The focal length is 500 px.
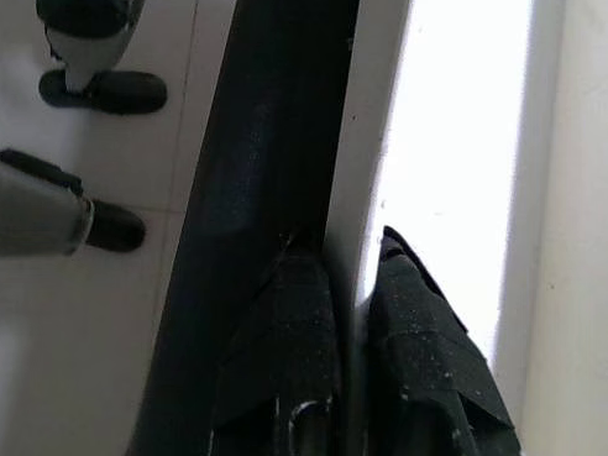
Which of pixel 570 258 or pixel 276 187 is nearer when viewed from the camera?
pixel 276 187

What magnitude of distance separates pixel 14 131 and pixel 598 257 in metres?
0.737

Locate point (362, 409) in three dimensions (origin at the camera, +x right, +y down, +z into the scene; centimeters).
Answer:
(0.8, 2.5, 7.2)

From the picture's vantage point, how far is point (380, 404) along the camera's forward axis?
0.221 ft

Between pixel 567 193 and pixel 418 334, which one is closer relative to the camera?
pixel 418 334

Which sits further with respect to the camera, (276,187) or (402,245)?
(276,187)

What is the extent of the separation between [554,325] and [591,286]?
0.059 feet

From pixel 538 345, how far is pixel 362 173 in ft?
0.424

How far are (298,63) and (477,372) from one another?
0.085 meters

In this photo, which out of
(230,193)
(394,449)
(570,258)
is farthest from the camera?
(570,258)

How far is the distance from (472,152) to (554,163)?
0.139ft

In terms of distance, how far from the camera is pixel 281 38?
12.3cm

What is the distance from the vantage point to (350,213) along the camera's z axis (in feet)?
0.260

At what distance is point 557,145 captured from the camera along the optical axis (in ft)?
0.585

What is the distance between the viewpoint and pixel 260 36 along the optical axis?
124mm

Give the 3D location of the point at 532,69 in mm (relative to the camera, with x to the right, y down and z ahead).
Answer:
(82, -57, 177)

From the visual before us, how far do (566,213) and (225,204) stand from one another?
12.4cm

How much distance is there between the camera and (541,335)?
174 mm

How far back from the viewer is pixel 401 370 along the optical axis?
0.063m

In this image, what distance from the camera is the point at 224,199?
11.7 centimetres

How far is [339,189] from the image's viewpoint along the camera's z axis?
85 mm

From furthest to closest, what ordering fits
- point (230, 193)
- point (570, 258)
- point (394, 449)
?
point (570, 258), point (230, 193), point (394, 449)

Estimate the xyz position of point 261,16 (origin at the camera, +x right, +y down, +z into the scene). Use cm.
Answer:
(-1.1, -5.5, 12.6)
